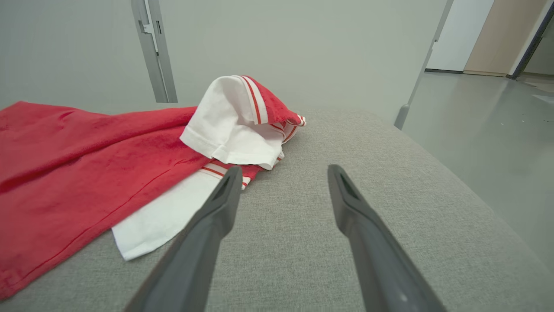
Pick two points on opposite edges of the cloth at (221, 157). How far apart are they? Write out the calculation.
Actual size ≈ 20.3 cm
Edge pixels: (162, 245), (267, 90)
Size in pixels = sqrt((267 - 162)^2 + (245 - 90)^2) = 187 px
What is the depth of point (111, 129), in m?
0.24
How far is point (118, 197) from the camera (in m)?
0.21
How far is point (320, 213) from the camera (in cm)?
23.0
